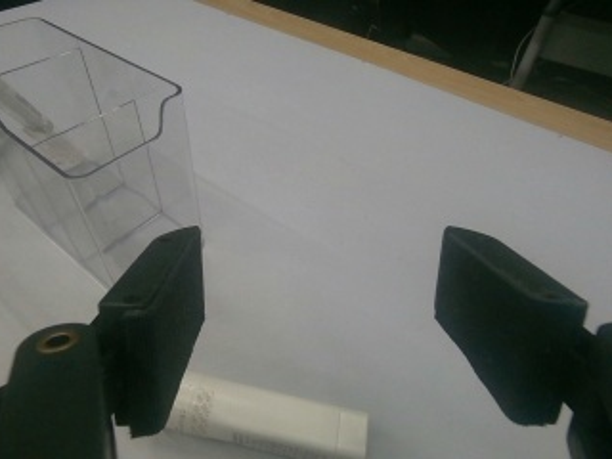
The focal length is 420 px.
Judging by eye, the white tube seen at x=264, y=415 is 16.2 centimetres from the camera.
The distance between the lens and the spot at x=580, y=85 is 174.3 centimetres.
From the viewpoint of this photo, the spot at x=136, y=186 is 18.0 centimetres away.
The estimated depth of the spot at x=542, y=205 from the camera is 30.1 centimetres.
